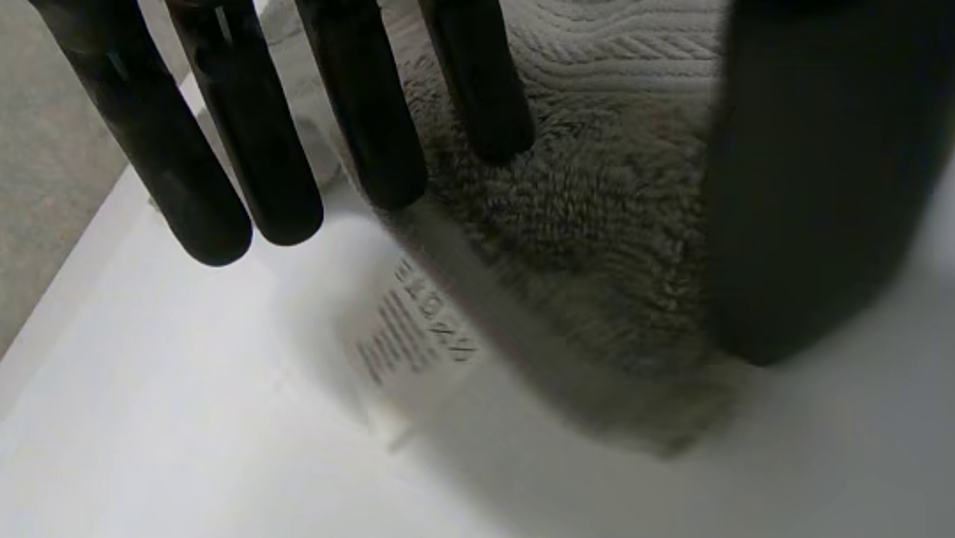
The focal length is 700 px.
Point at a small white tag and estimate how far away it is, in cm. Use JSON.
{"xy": [411, 349], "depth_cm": 16.8}
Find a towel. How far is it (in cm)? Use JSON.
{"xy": [568, 252], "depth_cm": 14.5}
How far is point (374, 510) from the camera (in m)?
0.15
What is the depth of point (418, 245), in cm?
18.5
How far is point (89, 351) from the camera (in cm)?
37.0
